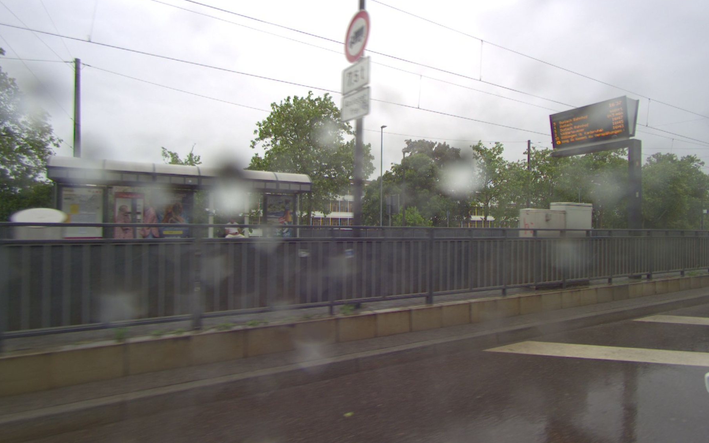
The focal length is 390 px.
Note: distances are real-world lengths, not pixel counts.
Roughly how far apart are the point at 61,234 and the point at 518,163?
42.7m

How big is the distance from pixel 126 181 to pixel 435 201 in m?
32.6

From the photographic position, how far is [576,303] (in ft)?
21.2

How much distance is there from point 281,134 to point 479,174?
1064 inches

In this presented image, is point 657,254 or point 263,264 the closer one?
point 263,264

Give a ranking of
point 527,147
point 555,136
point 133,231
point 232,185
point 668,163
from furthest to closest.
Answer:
point 668,163
point 527,147
point 232,185
point 133,231
point 555,136

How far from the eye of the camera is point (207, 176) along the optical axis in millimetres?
13249

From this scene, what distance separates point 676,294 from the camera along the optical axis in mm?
7595

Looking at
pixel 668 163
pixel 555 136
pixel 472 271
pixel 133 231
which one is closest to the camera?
pixel 472 271

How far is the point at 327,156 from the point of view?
1157 inches

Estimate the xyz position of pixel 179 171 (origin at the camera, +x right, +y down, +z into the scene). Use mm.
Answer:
(-5814, -1579, 12785)

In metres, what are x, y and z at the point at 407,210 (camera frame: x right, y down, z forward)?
(5.29, -1.09, 38.83)

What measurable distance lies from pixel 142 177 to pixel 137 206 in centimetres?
148

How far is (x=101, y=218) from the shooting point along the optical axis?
13.2 meters

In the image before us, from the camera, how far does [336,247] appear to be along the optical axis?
15.2m

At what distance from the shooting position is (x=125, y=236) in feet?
41.3

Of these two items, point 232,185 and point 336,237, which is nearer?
point 232,185

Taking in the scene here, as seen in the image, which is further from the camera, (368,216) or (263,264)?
(368,216)

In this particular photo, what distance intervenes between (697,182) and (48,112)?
85.0 meters

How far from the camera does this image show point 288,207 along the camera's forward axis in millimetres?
16512

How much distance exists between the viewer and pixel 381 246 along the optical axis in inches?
622

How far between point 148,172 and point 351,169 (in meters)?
20.7

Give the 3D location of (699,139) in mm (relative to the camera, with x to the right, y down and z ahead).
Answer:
(11535, -2639, 13164)
